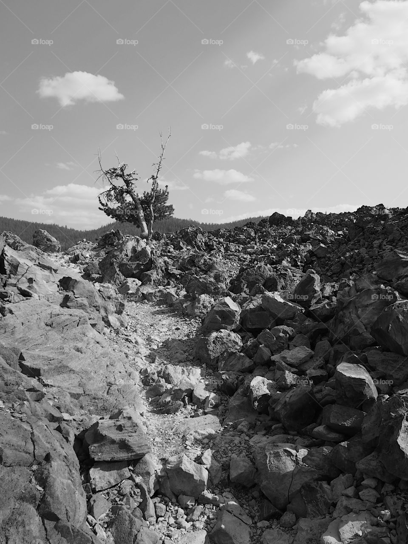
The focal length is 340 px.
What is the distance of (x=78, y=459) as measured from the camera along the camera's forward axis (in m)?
6.61

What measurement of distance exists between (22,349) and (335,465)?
8.02 metres

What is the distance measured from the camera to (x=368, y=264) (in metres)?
17.4

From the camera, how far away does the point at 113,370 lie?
33.2 ft

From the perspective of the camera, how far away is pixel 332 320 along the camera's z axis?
11.2 metres

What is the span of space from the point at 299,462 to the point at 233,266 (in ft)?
59.9

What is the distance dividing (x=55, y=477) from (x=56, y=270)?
37.7ft

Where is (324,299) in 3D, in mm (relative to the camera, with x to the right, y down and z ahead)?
(4746, 1097, 13281)

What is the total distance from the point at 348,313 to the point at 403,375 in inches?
119

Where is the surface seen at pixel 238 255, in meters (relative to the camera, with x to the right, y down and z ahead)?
(2.74, -1.30, 26.69)

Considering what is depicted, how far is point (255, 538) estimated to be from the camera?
584cm

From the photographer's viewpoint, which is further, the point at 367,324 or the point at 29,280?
the point at 29,280

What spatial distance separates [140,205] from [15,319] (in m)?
26.1

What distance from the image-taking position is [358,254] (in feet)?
62.2

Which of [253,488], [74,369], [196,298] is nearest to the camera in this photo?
[253,488]

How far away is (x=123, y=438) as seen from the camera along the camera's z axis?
680 centimetres

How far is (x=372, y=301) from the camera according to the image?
33.1 feet

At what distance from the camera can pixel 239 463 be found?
7.01m

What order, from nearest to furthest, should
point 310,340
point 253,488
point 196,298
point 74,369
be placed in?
point 253,488 → point 74,369 → point 310,340 → point 196,298

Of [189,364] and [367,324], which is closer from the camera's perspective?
[367,324]

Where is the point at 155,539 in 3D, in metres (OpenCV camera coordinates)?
(-0.80, 4.46, 5.61)

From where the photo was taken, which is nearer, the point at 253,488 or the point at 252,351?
the point at 253,488

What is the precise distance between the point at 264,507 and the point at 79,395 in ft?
16.6
